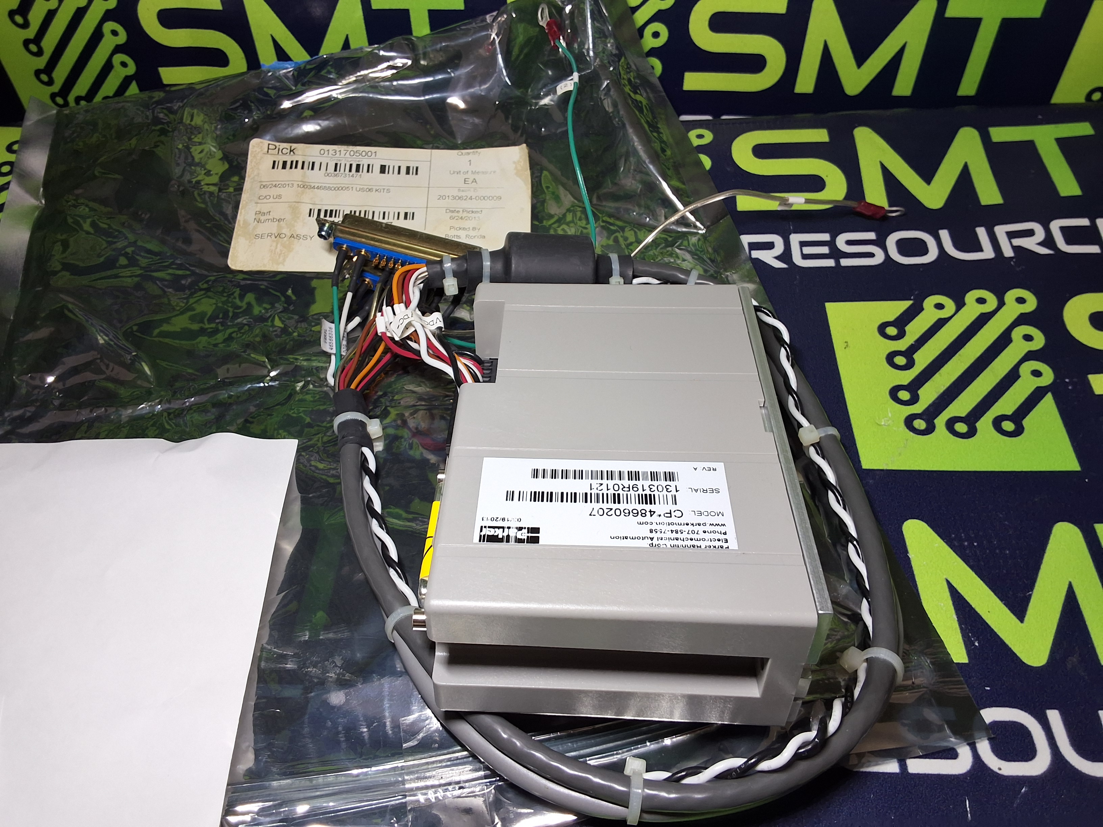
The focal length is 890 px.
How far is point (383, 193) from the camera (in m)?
0.387
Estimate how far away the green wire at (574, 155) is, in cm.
38.3
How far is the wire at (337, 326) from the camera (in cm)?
30.1
